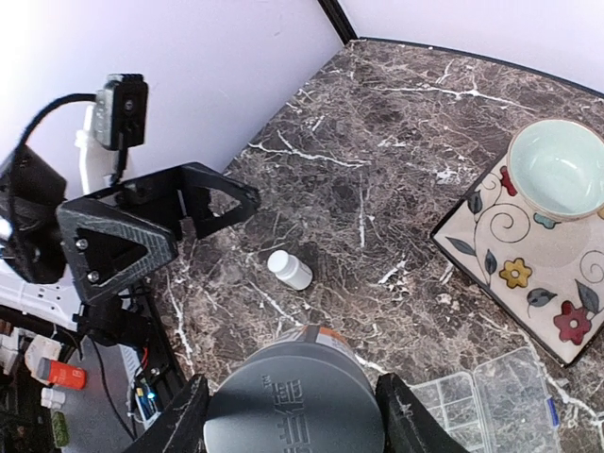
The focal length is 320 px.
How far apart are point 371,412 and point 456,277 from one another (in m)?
0.29

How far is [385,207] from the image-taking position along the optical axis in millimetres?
406

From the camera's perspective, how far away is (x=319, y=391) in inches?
3.03

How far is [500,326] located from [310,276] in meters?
0.23

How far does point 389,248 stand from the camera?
1.233 ft

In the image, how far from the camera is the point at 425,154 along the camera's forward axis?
41.0 centimetres

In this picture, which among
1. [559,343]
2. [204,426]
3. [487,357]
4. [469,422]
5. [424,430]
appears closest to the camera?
[424,430]

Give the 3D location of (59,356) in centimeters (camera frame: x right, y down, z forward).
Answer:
(-64.6, 35.7, 68.6)

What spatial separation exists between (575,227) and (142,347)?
0.65 meters

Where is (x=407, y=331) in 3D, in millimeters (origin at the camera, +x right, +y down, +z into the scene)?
(121, 111, 317)

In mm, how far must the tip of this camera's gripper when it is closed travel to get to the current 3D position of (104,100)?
208

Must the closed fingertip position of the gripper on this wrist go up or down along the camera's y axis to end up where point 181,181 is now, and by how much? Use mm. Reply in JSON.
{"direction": "up", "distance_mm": 90}

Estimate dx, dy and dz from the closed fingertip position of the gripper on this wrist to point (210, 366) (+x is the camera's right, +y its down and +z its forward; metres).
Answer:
(-0.119, 0.149, 0.334)

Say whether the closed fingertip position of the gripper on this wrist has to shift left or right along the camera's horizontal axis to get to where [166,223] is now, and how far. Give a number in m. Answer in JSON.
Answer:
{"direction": "left", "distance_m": 0.106}

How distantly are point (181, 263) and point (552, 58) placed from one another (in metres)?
0.73

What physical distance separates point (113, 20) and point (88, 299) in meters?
0.52

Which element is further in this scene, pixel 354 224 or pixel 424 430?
pixel 354 224

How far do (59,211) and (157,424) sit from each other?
149 millimetres

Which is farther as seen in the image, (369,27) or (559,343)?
(369,27)

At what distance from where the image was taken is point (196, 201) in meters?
0.26

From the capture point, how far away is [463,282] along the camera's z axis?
0.31 meters

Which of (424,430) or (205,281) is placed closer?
(424,430)

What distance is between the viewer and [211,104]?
62.1cm

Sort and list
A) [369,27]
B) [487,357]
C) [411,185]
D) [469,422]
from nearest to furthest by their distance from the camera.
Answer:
[469,422] < [487,357] < [411,185] < [369,27]

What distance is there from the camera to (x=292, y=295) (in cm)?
41.7

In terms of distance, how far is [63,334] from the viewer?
2.065 ft

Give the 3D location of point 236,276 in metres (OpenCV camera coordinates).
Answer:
(-0.087, 0.076, 0.487)
